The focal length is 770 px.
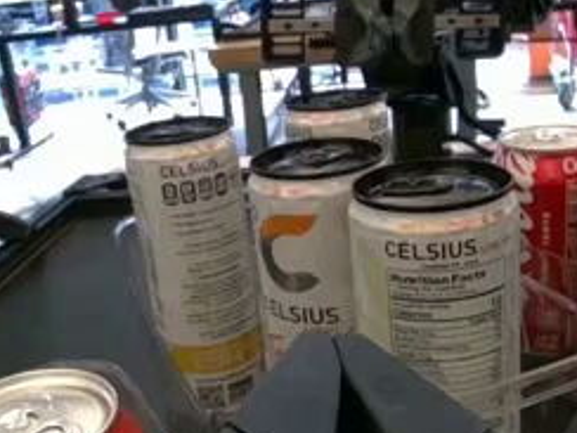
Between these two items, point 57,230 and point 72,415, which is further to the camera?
point 57,230

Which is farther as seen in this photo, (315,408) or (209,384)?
(209,384)

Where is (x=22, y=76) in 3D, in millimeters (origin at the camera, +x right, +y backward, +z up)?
(-1410, -4014, 736)

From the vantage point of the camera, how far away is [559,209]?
397mm

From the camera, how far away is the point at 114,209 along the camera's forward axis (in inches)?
32.06

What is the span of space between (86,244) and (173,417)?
0.327 meters

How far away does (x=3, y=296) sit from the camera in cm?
63.5

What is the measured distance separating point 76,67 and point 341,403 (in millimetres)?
4186

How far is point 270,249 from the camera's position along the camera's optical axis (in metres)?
0.340

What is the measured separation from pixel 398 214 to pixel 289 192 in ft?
0.195

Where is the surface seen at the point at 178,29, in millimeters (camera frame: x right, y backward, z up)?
(-548, -3800, 924)

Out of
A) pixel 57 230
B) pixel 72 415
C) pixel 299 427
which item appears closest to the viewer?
pixel 299 427

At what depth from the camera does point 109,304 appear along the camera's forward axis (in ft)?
1.941

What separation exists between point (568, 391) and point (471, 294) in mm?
91

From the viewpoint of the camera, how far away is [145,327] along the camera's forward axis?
0.549m

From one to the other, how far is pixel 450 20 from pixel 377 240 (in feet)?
1.080

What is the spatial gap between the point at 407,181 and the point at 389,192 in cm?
1.4

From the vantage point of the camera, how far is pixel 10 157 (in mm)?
3631

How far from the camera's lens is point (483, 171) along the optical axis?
30.9cm

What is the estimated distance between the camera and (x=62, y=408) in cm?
24.5

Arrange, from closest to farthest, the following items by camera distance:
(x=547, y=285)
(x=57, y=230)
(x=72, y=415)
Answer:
(x=72, y=415) → (x=547, y=285) → (x=57, y=230)

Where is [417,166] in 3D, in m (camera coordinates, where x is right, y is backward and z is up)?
(0.052, -0.316, 0.020)

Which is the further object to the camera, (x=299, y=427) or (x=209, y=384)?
(x=209, y=384)
